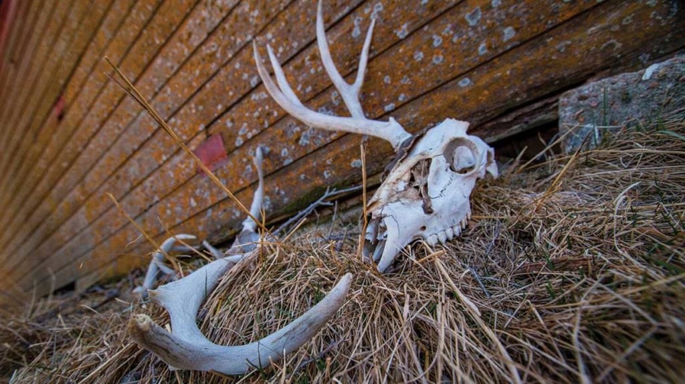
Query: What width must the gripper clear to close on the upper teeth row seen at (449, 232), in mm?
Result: 13 mm
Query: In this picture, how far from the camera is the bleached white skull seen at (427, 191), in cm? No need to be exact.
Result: 44 cm
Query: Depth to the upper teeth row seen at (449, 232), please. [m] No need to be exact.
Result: 0.44 m
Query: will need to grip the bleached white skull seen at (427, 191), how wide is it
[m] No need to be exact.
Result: 0.11 m
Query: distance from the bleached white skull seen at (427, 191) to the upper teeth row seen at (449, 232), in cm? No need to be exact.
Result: 6 cm
